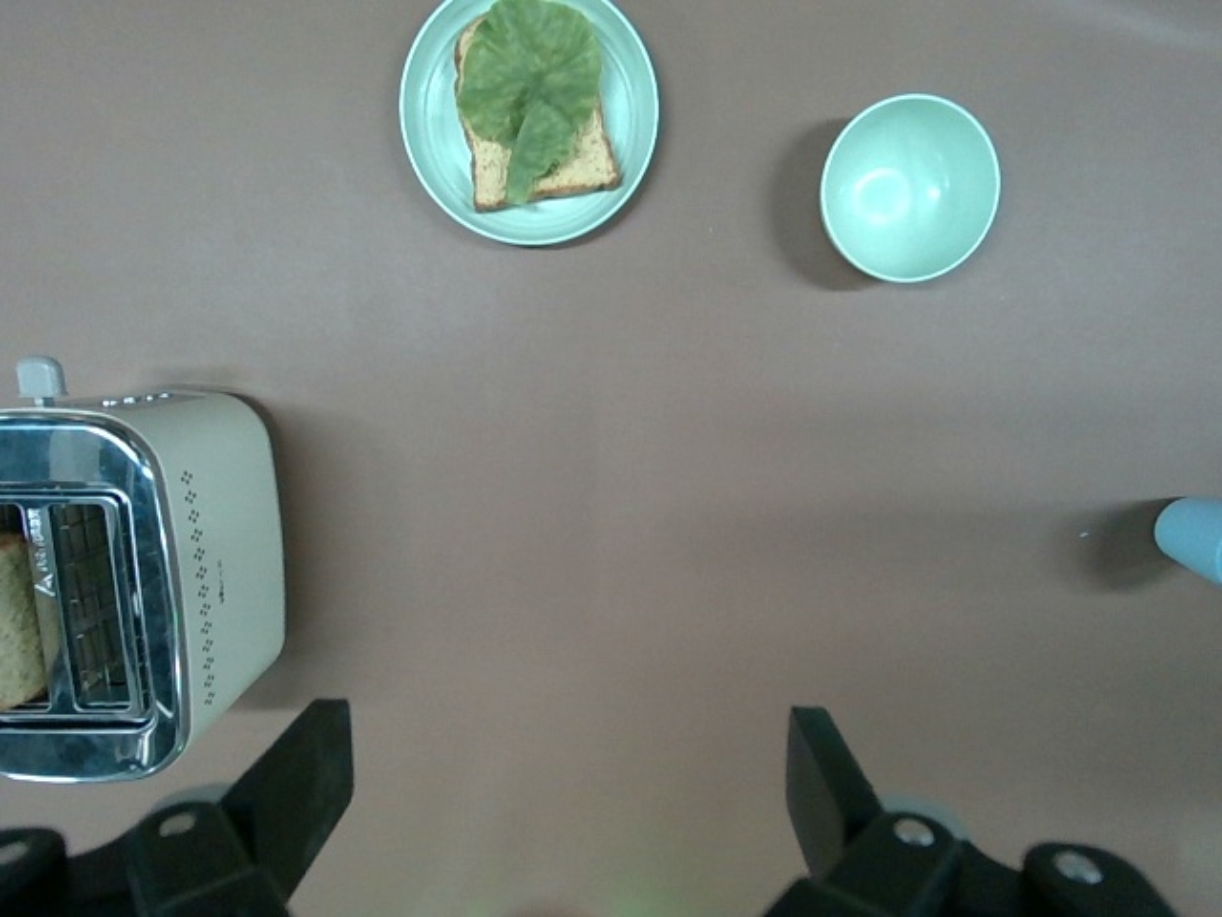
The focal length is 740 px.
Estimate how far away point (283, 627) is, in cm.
63.6
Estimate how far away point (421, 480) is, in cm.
63.8
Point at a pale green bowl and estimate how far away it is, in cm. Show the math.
Pixel: (909, 191)
Opposite edges: (910, 94), (910, 281)
Span in pixels = 281 - 94 = 187 px
True span ≈ 13.7 cm
Depth = focal length · true span / span in pixels = 740 · 13.7 / 187 = 54.2 cm
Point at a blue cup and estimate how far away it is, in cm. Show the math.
Pixel: (1190, 524)
Opposite edges: (1188, 499), (1188, 568)
Span in pixels = 568 - 499 = 69 px
True span ≈ 5.9 cm
Depth = focal length · true span / span in pixels = 740 · 5.9 / 69 = 63.3 cm
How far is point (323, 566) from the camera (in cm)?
64.9
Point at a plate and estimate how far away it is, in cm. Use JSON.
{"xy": [440, 153], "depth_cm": 57.8}
